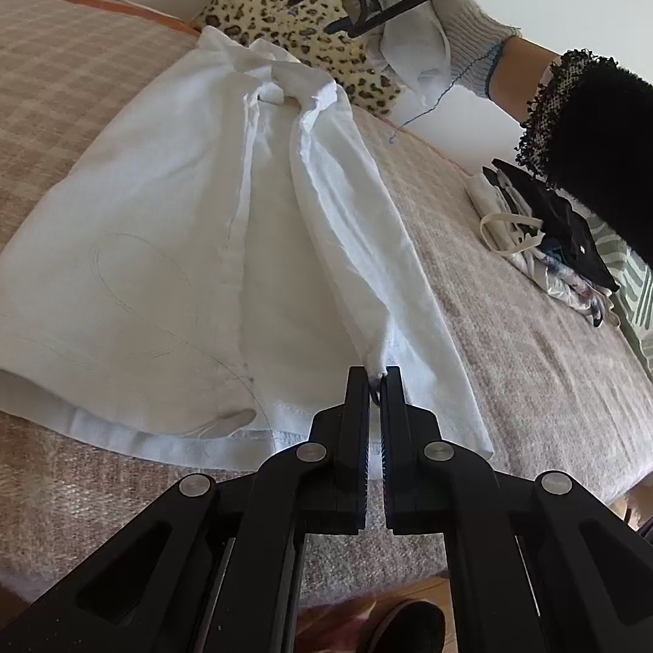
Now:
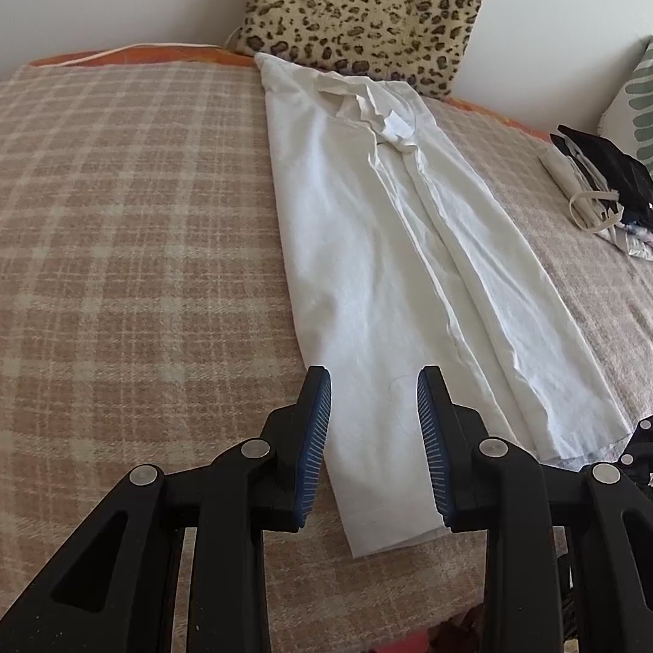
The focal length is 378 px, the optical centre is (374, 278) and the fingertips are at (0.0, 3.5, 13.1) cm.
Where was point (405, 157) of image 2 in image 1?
[291, 115]
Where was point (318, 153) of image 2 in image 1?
[201, 85]
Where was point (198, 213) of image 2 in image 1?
[40, 112]
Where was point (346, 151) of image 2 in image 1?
[228, 90]
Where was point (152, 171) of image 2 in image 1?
[33, 77]
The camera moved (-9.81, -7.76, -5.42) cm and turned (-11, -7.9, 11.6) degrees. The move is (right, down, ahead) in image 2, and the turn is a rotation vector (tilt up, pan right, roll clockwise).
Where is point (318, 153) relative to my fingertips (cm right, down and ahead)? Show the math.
Same point in image 1: (201, 85)
Lens distortion: too large to triangulate
Depth ≈ 30.7 cm
Right of the camera ≈ -4.8 cm
Down from the camera ≈ -10.6 cm
From the fingertips = (right, down, depth) - fingertips = (-4.8, -10.6, 30.7) - (0.0, 3.5, 13.1) = (-4.8, -14.1, 17.6) cm
If I closed now, would that point be between the fingertips? no
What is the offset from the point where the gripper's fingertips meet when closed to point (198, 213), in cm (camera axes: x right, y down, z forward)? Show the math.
Same point in image 1: (40, 112)
Lens distortion: too large to triangulate
Depth ≈ 23.1 cm
Right of the camera ≈ -11.8 cm
Down from the camera ≈ -4.3 cm
From the fingertips = (right, down, depth) - fingertips = (-11.8, -4.3, 23.1) - (0.0, 3.5, 13.1) = (-11.8, -7.8, 10.0) cm
If I closed now, would that point be between the fingertips? no
